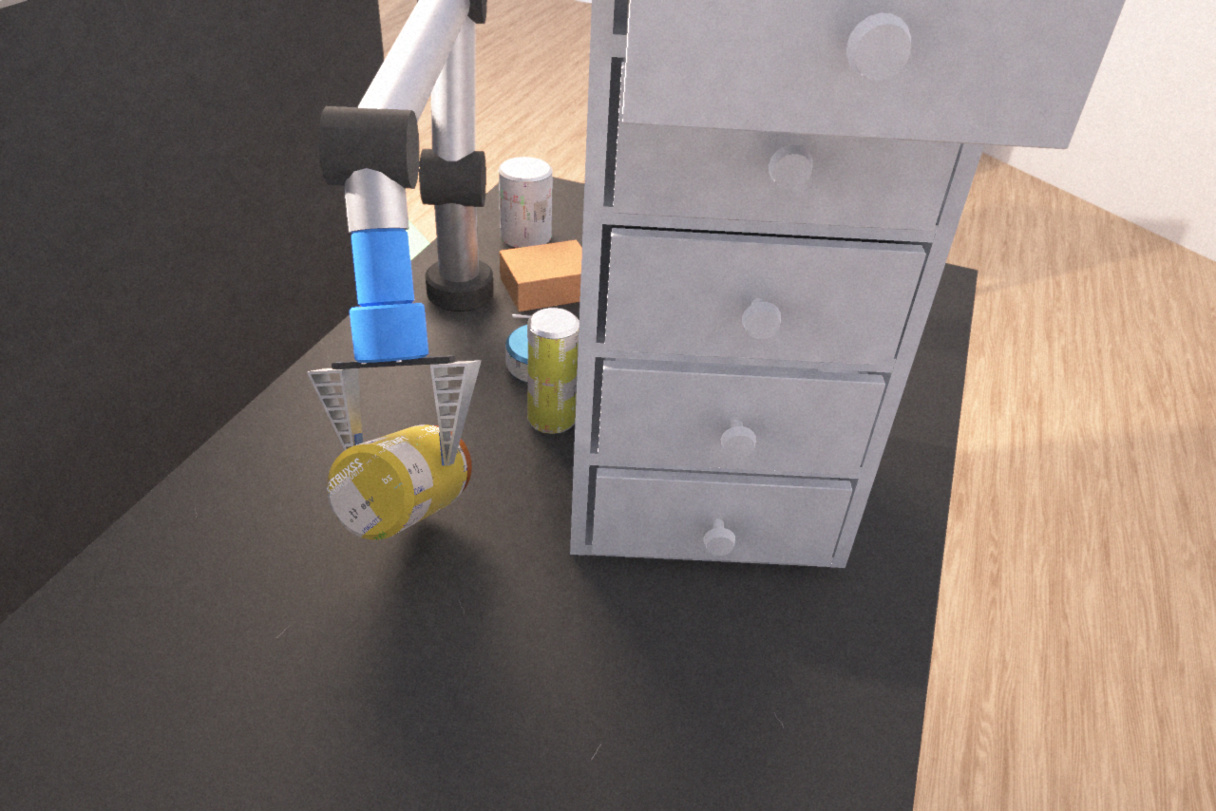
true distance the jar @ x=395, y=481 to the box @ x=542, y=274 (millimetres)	484
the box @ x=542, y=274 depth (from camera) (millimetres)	1160
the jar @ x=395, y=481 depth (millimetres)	744
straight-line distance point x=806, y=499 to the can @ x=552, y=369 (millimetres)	292
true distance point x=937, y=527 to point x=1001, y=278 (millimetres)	2566
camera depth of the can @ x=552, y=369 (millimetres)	926
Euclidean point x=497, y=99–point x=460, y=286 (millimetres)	3354
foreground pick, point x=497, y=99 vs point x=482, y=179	point x=482, y=179
